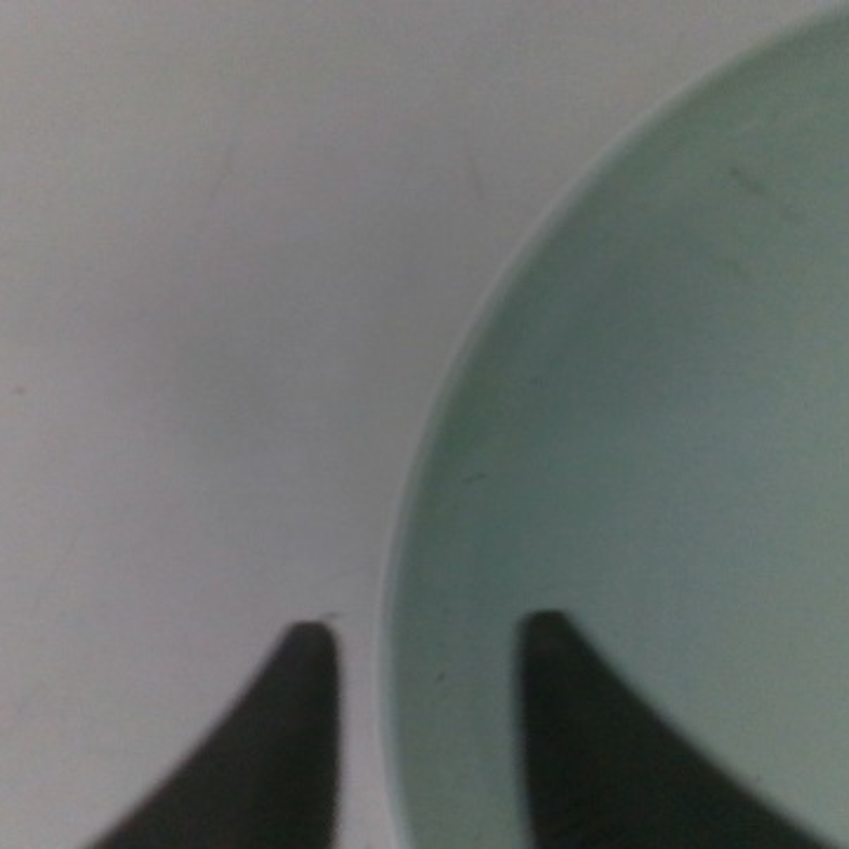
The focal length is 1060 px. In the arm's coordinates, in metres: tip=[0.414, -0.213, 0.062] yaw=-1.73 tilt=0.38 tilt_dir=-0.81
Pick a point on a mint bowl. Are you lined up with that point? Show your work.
Mint bowl: at (777, 449)
Going straight down, the gripper lands at: (371, 606)
Error right in the picture: about 0.067 m
Error up in the picture: about 0.019 m
Picture right, in the arm's axes = (cos(yaw), sin(yaw)) = (cos(-1.73), sin(-1.73)) = (-0.159, -0.987)
Picture up, in the arm's axes = (-sin(yaw), cos(yaw)) = (0.987, -0.159)
Move = error right * picture right + error up * picture up = 0.067 * (-0.159, -0.987) + 0.019 * (0.987, -0.159) = (0.008, -0.069) m
New position = tip + move = (0.414, -0.213) + (0.008, -0.069) = (0.422, -0.282) m
Length of the move = sqrt(0.008^2 + (-0.069)^2) = 0.069 m
Lined up (within 0.02 m)? 0.069 >= 0.02, so no
